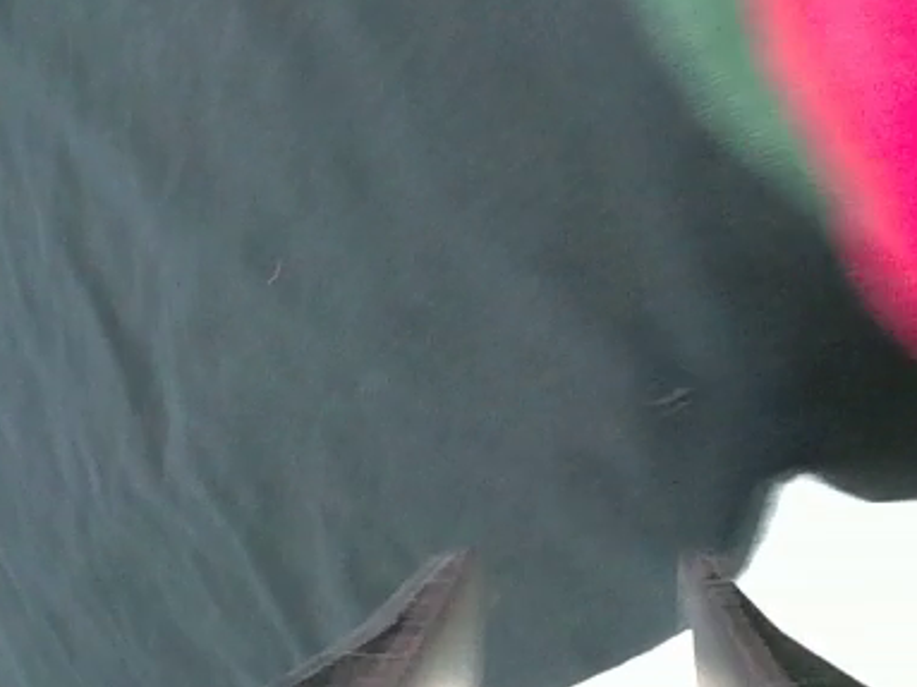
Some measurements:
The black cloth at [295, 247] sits 11.7 centimeters from the gripper's fingertips.
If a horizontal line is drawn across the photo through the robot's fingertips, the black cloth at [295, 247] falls above it.
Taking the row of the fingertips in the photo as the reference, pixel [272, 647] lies below it.
